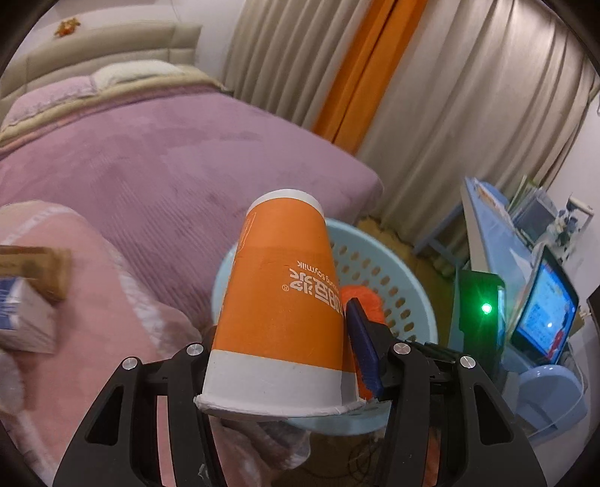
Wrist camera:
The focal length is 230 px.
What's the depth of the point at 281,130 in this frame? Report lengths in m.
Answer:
1.047 metres
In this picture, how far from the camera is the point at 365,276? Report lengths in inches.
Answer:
14.1 inches
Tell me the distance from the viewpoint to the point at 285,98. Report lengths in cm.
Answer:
162.3 centimetres
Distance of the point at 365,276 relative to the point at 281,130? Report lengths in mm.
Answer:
956 millimetres
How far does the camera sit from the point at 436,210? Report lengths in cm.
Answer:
142.6 centimetres
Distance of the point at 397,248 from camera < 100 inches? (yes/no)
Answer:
yes
